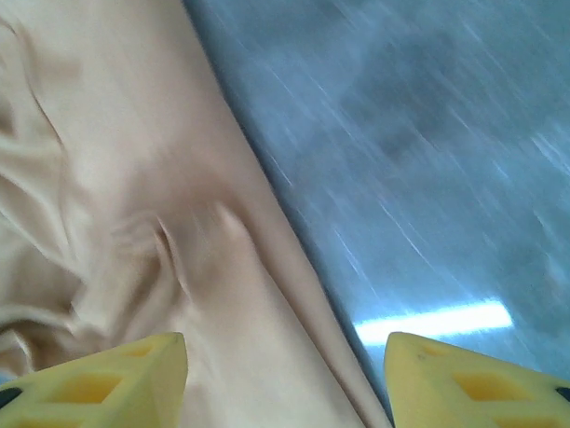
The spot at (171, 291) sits 16.1 cm from the camera.
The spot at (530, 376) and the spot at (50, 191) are 18.7 cm apart.
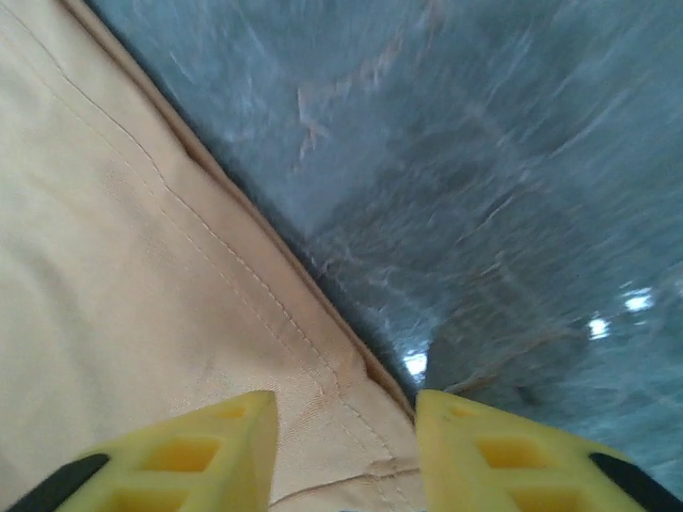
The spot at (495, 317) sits 8.7 cm from the camera.
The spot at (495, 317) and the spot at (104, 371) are 11.6 cm apart.
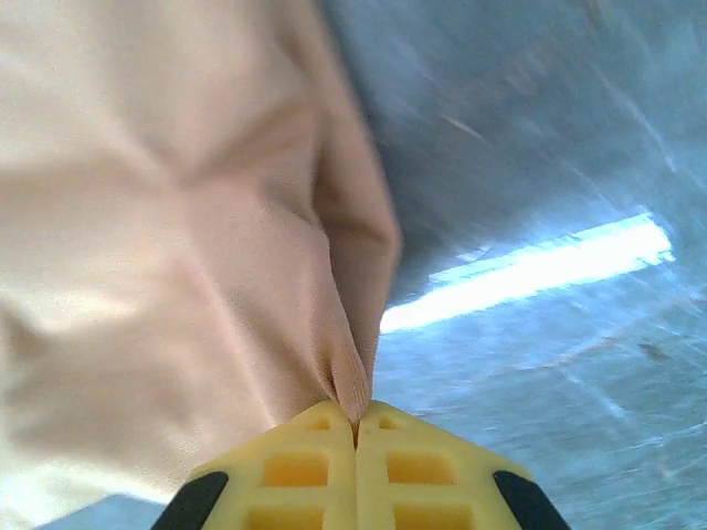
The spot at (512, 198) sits 9.6 cm from the camera.
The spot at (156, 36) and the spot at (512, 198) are 8.7 cm apart.
